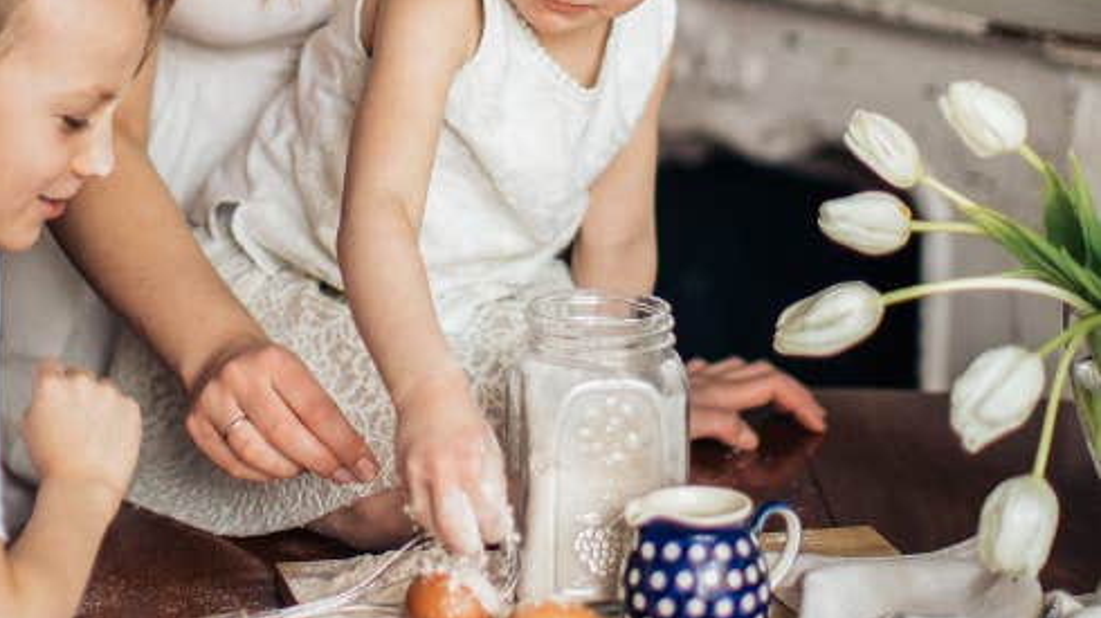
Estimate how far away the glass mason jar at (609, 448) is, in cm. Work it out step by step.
Endpoints: (597, 293), (597, 603)
True size: about 17.3 cm
Size in pixels = 603 - 293 = 310 px
Focal length: about 3170 px
Distance from the camera = focal length * true size / size in pixels = 3170 * 17.3 / 310 = 176.9 cm
